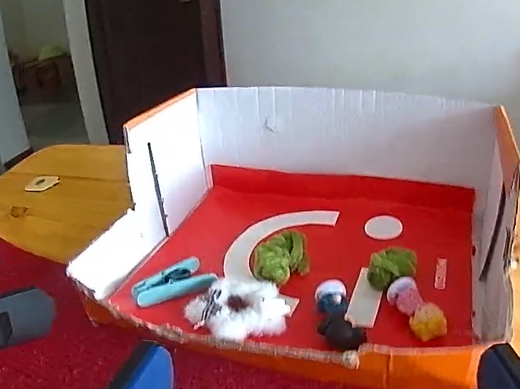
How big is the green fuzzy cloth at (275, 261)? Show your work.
Physical span ≈ 4.2 cm
Edges: (253, 273), (305, 246)
Span in pixels = √((305 - 253)² + (273 - 246)²) = 59 px
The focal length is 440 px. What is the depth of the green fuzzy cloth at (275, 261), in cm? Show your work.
Depth = focal length · physical span / span in pixels = 440 · 4.2 / 59 = 31.3 cm
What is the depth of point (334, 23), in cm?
130.3
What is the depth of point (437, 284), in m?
0.312
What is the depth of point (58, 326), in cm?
28.3
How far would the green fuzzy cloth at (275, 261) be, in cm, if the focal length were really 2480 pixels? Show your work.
Depth = focal length · physical span / span in pixels = 2480 · 4.2 / 59 = 176.5 cm
